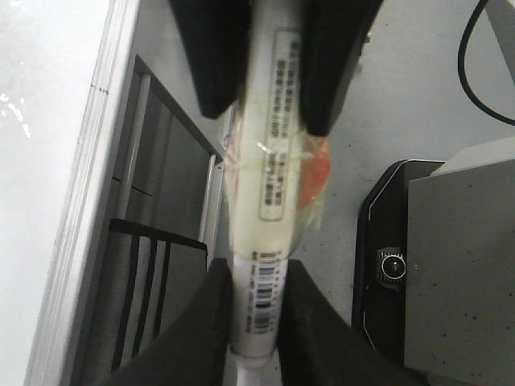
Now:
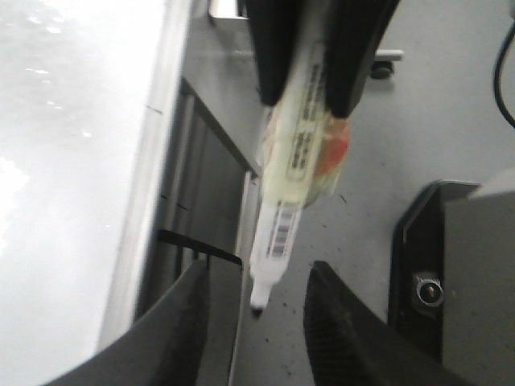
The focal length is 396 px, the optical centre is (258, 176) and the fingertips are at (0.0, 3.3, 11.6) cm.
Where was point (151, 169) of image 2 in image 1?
[95, 154]
